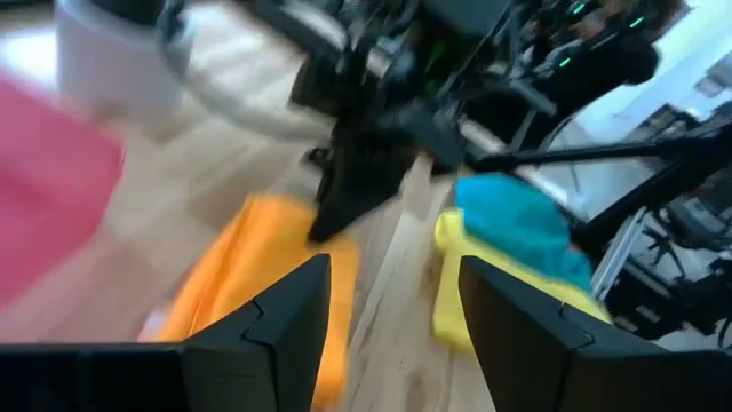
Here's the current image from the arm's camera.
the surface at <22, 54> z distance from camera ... 31.4 cm
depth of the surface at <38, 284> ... 21.5 cm
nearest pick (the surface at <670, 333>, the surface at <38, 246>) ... the surface at <38, 246>
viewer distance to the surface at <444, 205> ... 50.4 cm
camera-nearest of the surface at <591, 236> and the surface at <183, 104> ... the surface at <183, 104>
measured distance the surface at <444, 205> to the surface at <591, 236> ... 30.4 cm
